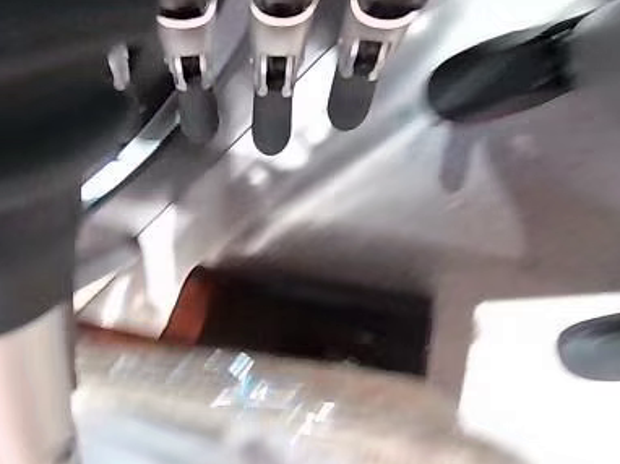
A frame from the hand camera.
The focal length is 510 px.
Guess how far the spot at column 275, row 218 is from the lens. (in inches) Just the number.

24.7

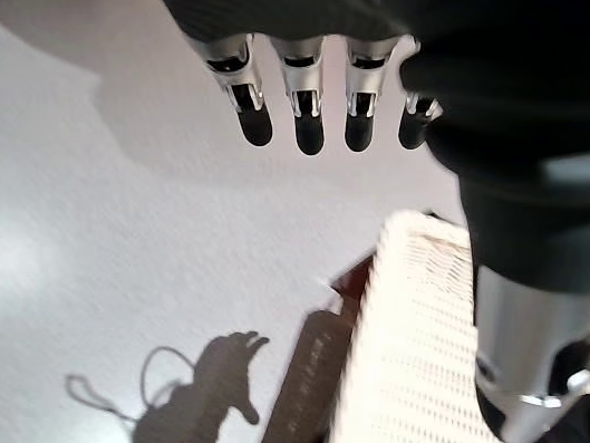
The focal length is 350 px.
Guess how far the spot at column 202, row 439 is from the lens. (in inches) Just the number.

17.0

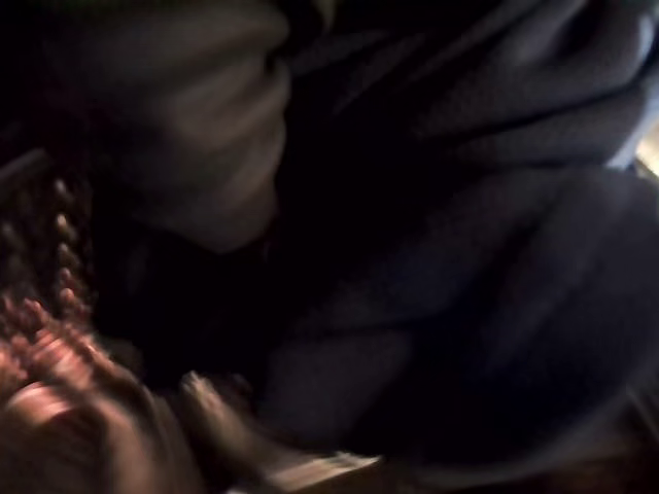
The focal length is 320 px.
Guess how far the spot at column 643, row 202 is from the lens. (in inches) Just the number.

2.4

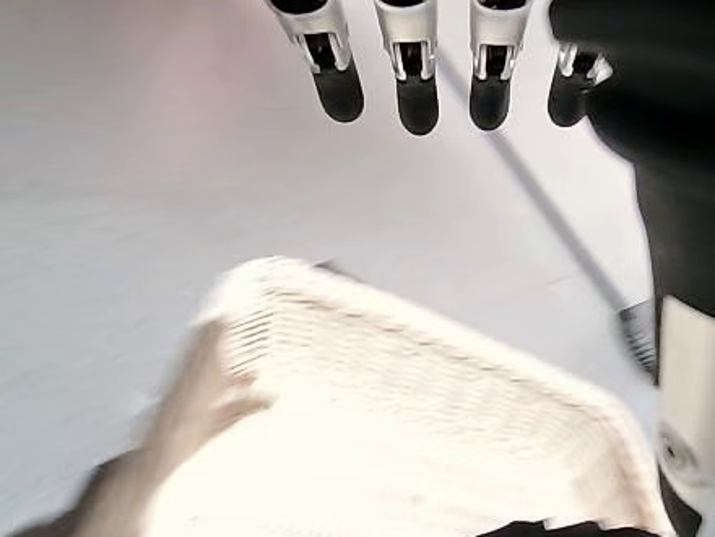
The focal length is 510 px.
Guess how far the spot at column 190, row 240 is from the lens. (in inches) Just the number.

21.7

